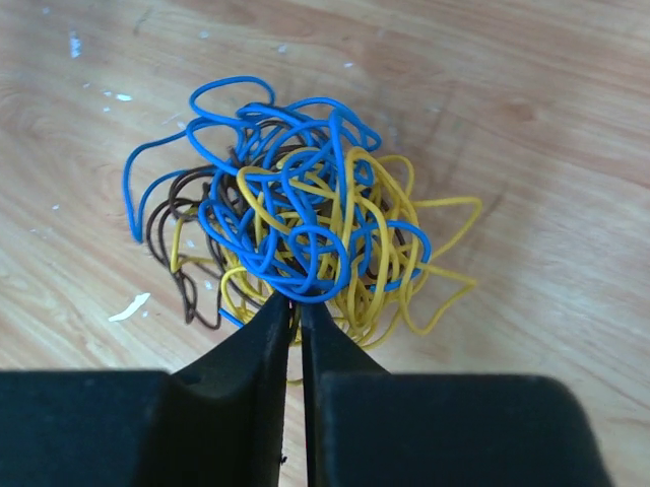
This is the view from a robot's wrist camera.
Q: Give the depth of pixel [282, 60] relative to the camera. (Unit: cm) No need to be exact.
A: 17 centimeters.
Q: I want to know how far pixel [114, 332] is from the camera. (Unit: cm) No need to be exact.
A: 23 centimeters.
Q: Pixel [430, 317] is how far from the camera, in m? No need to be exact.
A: 0.16 meters.
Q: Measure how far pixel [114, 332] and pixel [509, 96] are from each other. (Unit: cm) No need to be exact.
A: 22 centimeters.
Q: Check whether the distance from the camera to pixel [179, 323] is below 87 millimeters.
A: No.
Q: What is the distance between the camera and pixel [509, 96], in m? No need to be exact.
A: 0.14 meters.
